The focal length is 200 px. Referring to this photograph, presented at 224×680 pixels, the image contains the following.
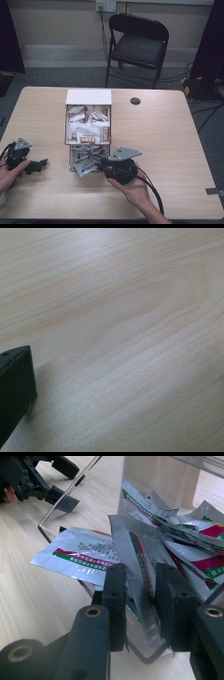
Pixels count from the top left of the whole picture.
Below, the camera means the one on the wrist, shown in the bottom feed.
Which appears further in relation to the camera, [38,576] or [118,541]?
[38,576]

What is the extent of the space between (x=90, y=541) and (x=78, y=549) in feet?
0.05

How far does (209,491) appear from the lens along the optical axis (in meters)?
0.30

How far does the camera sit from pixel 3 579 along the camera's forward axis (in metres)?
0.23

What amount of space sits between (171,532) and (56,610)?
0.425ft

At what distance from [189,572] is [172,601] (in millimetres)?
85

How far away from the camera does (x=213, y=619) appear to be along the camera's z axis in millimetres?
64

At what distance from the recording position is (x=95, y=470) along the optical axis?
0.38m

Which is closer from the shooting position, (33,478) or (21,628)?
(21,628)

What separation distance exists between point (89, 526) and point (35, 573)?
0.10m

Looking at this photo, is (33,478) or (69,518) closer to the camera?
(33,478)

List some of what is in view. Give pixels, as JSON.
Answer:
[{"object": "foil sachet", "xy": [137, 572]}]

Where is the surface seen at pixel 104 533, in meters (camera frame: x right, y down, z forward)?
(-0.006, -0.028, 0.170)

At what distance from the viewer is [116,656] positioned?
0.17 meters

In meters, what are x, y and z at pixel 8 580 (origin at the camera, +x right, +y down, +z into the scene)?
(-0.114, 0.014, 0.230)

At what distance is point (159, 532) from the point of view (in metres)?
0.16

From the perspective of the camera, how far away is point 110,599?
0.243 feet

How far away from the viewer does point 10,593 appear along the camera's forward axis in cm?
21.9
